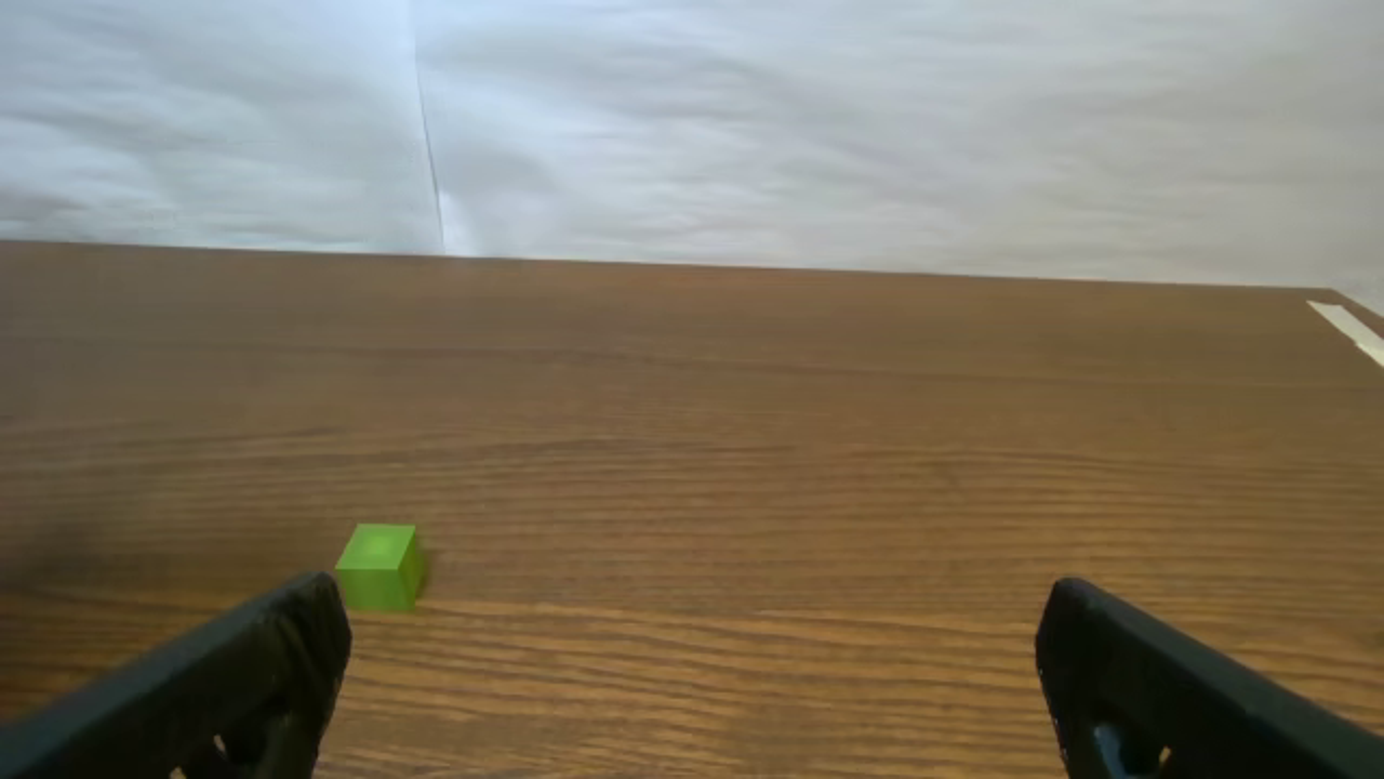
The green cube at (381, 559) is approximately 35 millimeters in width.
